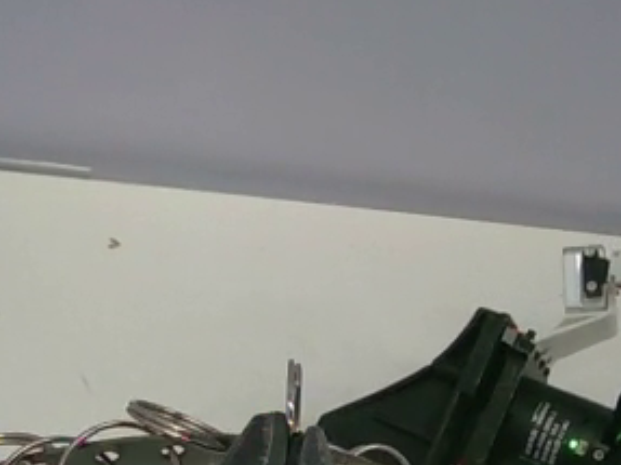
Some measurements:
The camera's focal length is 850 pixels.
depth at point <327, 197>: 73.4 centimetres
depth reading for point <1, 424>: 52.8 centimetres
closer to camera (point <617, 273> vs point <297, 338>): Point <617, 273>
sensor-to-point <444, 70> distance: 64.2 centimetres
